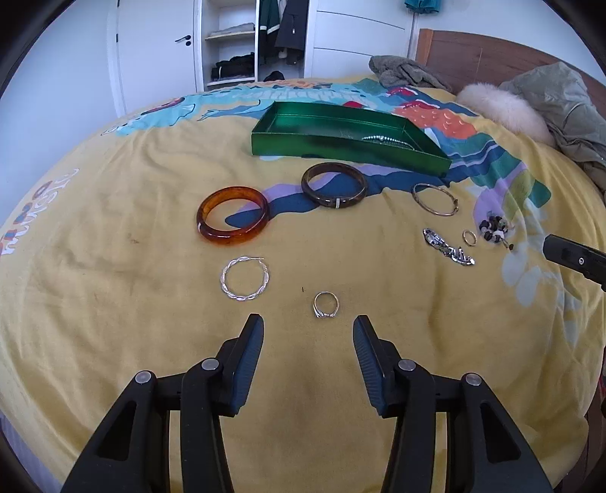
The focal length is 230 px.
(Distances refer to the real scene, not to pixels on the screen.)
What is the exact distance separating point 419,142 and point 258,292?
41.9 cm

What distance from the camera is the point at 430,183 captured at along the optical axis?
298 mm

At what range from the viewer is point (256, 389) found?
0.126 meters

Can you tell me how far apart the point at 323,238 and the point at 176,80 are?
2346 millimetres

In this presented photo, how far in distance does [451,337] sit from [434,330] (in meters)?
0.017

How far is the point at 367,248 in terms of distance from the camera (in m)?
0.204

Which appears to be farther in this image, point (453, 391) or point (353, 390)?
point (353, 390)

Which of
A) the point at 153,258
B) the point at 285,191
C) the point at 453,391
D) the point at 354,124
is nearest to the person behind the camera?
the point at 453,391

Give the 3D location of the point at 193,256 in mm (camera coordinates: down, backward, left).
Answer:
(-2, -190, 102)

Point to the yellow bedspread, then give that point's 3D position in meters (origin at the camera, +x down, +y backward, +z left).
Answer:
[114, 228], at (-0.035, -0.197, 0.223)

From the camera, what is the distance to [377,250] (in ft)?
0.667

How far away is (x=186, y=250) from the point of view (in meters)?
0.192

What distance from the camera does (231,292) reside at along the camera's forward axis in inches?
6.75

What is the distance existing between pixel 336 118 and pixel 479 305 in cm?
45.2

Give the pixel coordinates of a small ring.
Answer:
[326, 304]

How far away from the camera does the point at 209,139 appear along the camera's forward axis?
344 millimetres

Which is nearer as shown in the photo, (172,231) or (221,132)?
(172,231)

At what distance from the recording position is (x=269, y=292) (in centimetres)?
17.4

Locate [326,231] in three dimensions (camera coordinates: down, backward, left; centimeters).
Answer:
(-2.5, -21.6, -1.7)
